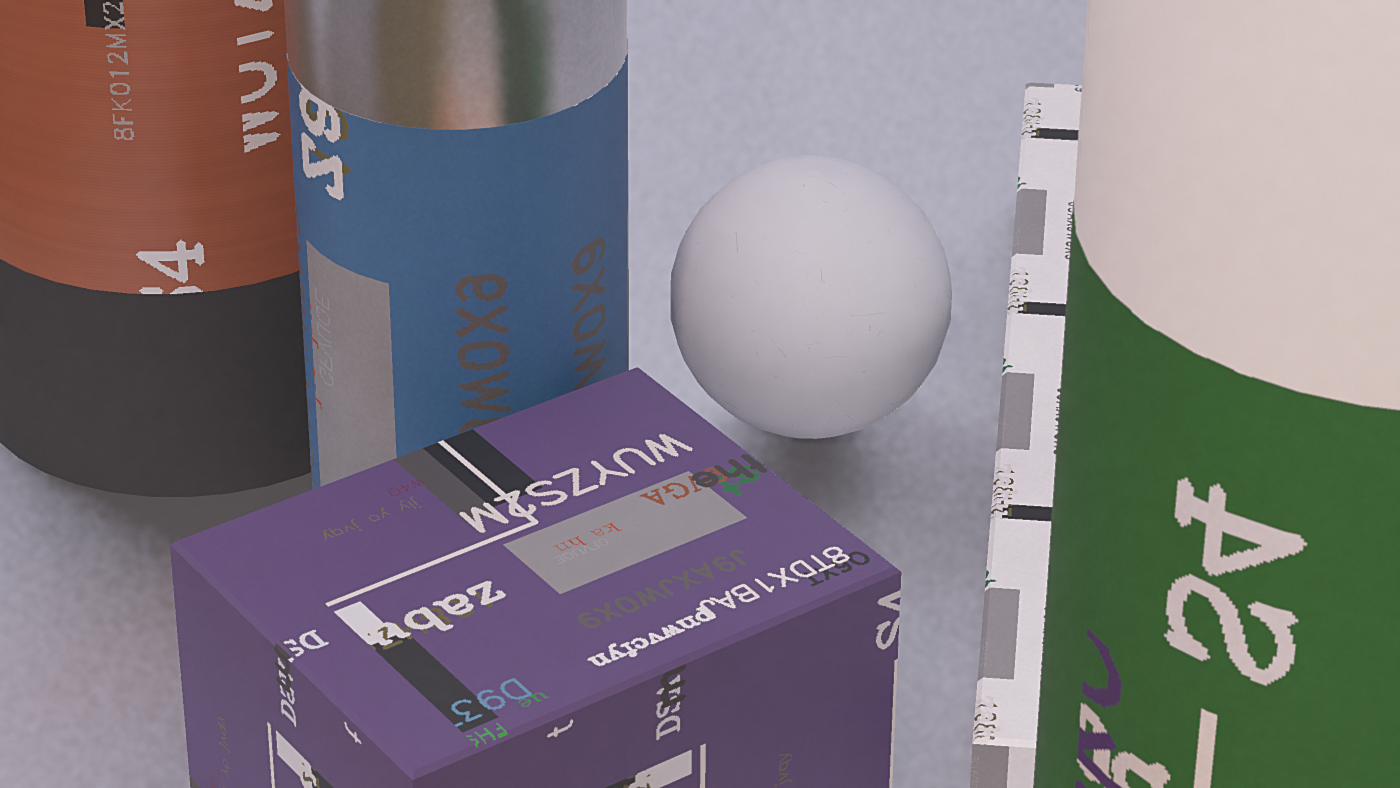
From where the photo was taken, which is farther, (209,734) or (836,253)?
(836,253)

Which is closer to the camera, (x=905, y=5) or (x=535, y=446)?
(x=535, y=446)

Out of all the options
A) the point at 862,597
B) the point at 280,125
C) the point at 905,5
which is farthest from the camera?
the point at 905,5

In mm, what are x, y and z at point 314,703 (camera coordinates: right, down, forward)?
(-53, 42, 530)

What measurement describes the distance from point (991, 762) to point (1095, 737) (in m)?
0.11

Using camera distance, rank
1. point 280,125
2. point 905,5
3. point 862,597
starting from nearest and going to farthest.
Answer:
point 862,597 → point 280,125 → point 905,5

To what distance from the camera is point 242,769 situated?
0.56m

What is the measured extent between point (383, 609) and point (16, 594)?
10.5 cm

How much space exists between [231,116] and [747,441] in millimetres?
110

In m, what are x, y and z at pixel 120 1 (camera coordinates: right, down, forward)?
(-0.089, -0.061, 0.596)

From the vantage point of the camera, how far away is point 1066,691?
0.45m

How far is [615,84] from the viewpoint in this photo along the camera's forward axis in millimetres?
576

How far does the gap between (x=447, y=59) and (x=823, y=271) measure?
0.10 m

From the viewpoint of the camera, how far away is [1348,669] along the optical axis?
0.42m

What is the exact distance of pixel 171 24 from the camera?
599 millimetres

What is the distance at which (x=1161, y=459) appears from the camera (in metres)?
0.42

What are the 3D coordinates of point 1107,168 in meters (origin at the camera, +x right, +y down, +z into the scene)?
(0.044, -0.024, 0.413)

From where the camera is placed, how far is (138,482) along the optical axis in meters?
0.65

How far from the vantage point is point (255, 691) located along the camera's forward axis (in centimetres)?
54.7

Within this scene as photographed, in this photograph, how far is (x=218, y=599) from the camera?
54.7cm

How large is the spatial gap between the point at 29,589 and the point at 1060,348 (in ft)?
0.57

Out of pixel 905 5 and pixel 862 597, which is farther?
pixel 905 5

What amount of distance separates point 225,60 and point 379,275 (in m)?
0.05
